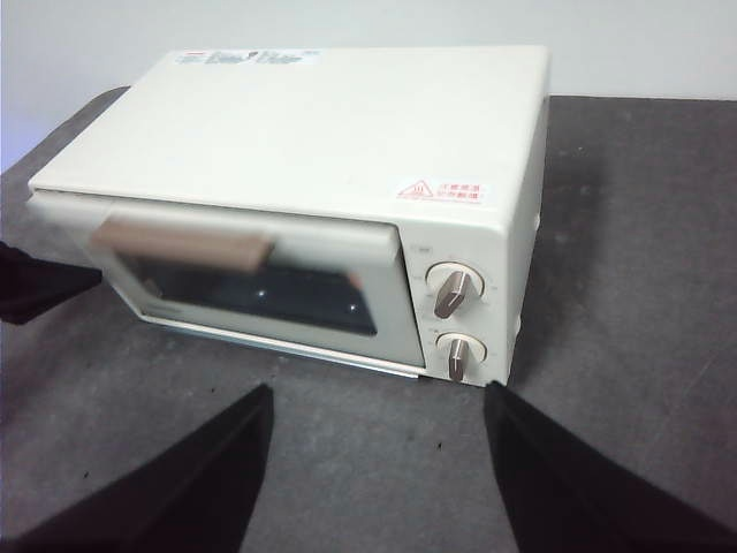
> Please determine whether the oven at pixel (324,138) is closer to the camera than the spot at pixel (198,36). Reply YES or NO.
YES.
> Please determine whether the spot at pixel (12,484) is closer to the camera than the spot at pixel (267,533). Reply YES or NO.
NO.
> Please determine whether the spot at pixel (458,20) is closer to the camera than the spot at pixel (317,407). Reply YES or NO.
NO.
